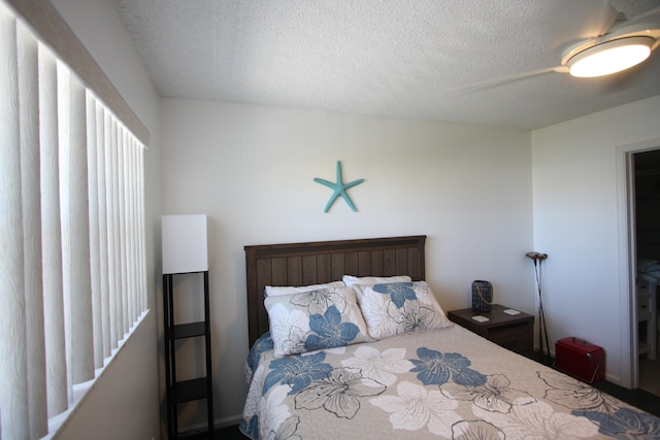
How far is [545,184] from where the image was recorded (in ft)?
10.9

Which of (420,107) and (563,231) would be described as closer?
(420,107)

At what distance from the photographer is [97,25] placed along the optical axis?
1.13 metres

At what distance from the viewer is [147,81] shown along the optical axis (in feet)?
6.21

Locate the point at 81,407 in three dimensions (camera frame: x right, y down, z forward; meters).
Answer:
(-0.81, 0.61, 0.96)

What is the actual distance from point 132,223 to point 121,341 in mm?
576

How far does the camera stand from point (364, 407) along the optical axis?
1.36m

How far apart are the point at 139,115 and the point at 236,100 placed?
0.82 meters

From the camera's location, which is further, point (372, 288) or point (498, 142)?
point (498, 142)

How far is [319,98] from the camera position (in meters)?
2.36

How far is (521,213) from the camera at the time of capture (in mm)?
3395

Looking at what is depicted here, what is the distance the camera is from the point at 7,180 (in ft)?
2.08

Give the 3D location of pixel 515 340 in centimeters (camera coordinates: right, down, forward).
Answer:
(170, 111, 270)

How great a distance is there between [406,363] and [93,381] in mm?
1508

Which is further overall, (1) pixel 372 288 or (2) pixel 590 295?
(2) pixel 590 295

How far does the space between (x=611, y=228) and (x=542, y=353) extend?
1.49 m

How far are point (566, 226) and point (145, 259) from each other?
3.89 meters

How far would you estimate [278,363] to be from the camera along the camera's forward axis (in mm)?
1794

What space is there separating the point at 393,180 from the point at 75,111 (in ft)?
7.87

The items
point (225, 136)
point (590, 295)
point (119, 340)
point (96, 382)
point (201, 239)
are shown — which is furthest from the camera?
point (590, 295)

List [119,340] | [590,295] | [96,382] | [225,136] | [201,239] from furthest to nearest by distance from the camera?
[590,295]
[225,136]
[201,239]
[119,340]
[96,382]

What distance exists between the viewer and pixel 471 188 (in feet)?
10.4

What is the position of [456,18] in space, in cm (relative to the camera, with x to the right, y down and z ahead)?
(62, -99, 144)
